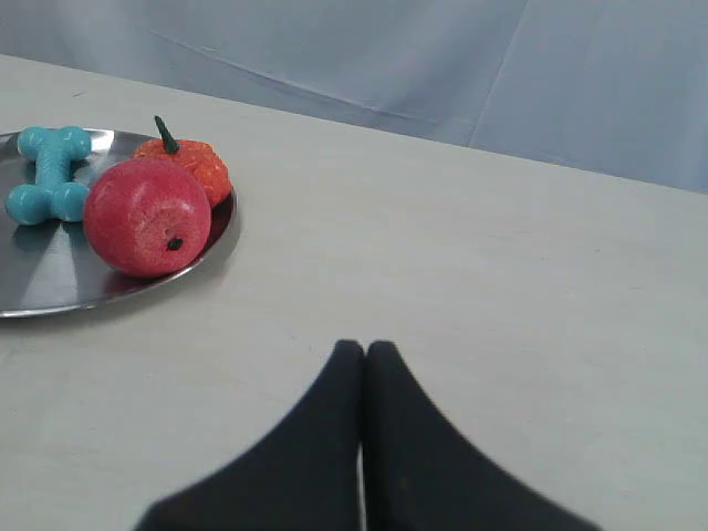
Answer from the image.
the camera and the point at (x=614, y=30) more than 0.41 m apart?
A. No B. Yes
B
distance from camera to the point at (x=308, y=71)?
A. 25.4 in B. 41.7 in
B
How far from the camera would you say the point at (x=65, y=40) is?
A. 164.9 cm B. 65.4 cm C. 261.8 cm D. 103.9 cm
D
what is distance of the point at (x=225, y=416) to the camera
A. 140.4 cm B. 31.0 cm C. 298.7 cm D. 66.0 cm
B
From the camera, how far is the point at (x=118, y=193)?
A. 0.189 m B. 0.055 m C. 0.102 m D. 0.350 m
D
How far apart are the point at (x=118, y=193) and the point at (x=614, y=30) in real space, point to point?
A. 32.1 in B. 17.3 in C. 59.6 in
A
